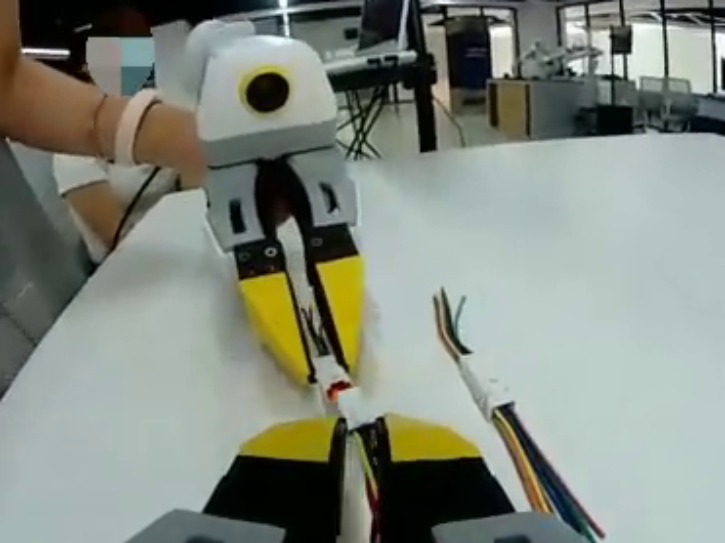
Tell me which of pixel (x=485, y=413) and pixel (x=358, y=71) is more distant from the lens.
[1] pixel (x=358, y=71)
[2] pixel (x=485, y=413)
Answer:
[1] pixel (x=358, y=71)
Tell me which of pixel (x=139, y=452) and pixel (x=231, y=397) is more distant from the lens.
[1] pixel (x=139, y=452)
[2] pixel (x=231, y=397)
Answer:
[2] pixel (x=231, y=397)
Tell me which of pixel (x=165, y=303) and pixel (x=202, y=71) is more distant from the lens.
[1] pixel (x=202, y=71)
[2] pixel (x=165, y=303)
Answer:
[2] pixel (x=165, y=303)
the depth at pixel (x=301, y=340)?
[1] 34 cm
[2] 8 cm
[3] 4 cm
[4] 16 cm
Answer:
[4] 16 cm
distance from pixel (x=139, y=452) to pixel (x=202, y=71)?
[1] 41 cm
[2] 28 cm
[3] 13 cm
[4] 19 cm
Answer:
[4] 19 cm
